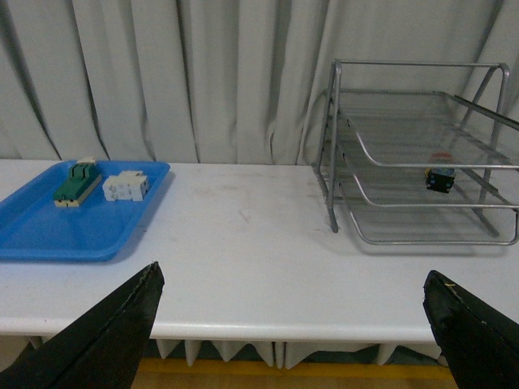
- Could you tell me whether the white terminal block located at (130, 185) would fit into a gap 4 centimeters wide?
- no
